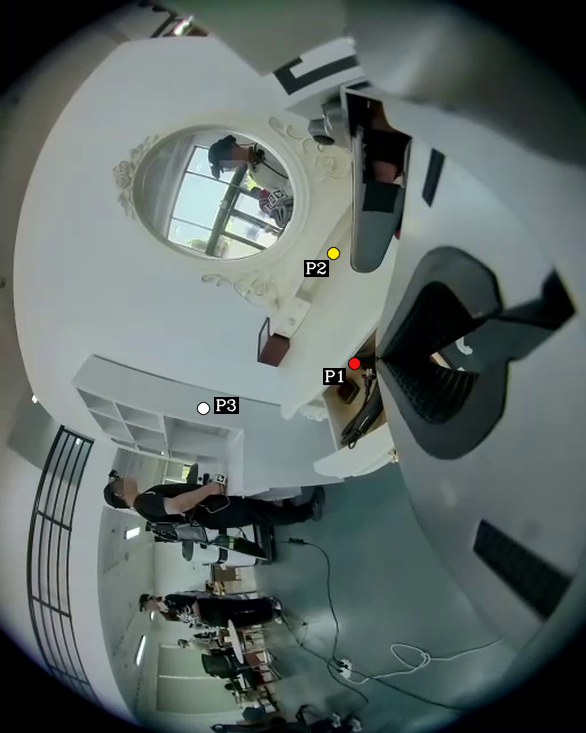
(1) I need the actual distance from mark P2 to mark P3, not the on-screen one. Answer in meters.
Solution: About 1.057 metres.
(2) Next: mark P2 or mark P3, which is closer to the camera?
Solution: Mark P2.
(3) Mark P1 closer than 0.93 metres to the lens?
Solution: Yes.
